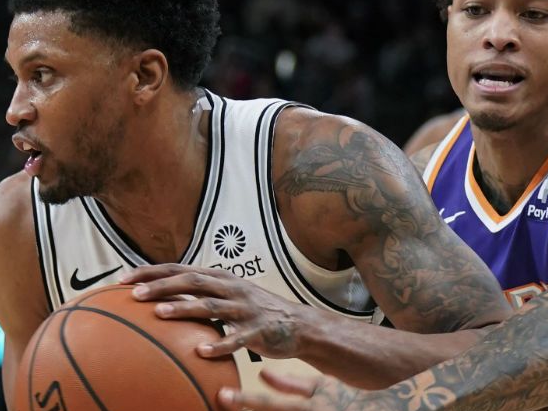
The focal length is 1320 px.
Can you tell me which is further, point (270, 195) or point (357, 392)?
point (270, 195)

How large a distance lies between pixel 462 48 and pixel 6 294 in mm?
1254

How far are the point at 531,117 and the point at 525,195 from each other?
0.20 meters

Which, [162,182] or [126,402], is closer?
[126,402]

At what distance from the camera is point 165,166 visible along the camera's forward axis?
3.04 m

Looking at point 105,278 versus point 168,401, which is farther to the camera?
point 105,278

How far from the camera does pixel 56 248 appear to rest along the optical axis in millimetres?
3127

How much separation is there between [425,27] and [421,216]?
1022 centimetres

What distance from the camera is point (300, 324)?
2401mm

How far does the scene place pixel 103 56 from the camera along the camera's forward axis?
115 inches

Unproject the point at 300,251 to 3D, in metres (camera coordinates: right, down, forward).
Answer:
(0.06, 0.10, 2.95)

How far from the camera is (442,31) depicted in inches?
508

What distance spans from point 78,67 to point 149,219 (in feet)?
1.31

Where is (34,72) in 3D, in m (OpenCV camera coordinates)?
(-0.52, -0.29, 2.92)

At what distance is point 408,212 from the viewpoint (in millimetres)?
2818

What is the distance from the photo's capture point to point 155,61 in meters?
3.00

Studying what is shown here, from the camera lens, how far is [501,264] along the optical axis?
3221 mm

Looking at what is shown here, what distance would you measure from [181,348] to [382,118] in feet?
31.3

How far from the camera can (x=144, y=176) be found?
3.04m

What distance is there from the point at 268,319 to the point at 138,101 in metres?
0.82

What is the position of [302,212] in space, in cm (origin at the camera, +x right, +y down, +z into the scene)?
(6, 2, 291)
